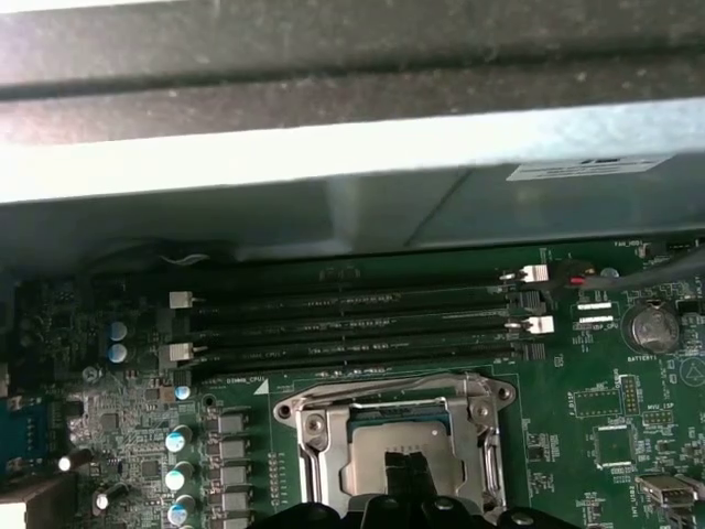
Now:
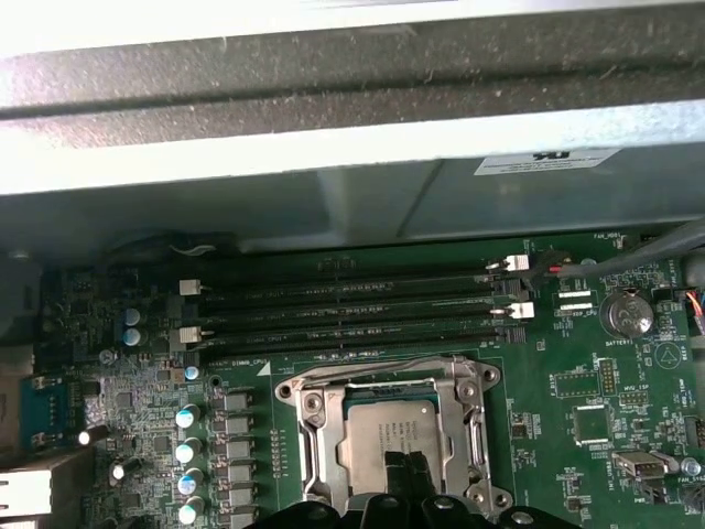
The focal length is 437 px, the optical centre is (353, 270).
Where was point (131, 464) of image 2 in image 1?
[117, 492]
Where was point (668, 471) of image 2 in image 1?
[697, 498]
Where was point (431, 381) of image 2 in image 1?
[442, 401]
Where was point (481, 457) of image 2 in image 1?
[496, 483]
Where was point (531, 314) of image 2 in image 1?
[551, 329]
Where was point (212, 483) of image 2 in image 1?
[204, 511]
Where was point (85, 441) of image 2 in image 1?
[65, 467]
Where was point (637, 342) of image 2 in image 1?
[661, 357]
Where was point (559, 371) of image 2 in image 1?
[578, 389]
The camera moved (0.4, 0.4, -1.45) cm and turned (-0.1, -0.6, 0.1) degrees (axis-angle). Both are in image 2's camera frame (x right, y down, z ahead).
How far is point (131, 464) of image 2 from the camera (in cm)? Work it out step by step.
Same point in image 1: (117, 492)
Lens distortion: small
Without the rotation = (117, 492) rotated by (0.1, 0.6, -0.1) degrees = (123, 490)
Disparity in y = 490 - 464 = 26 px
Pixels from centre = 490 - 270 = 220 px
Depth = (focal length × move down - pixels from centre × move ahead) / disparity = (437 × 0.4 - 220 × (-1.45)) / 26 = (174.8 - (-319)) / 26 = 493.8 / 26 = 19.0 cm
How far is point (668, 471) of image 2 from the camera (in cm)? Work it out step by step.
Same point in image 1: (697, 498)
Lens distortion: small
Without the rotation = (697, 498) rotated by (0.1, 0.6, -0.1) degrees = (705, 498)
Disparity in x = 705 - 668 = 37 px
Pixels from centre = 705 - 353 = 352 px
Depth = (focal length × move right - pixels from centre × move ahead) / disparity = (437 × 0.4 - 352 × (-1.45)) / 37 = (174.8 - (-510.4)) / 37 = 685.2 / 37 = 18.5 cm
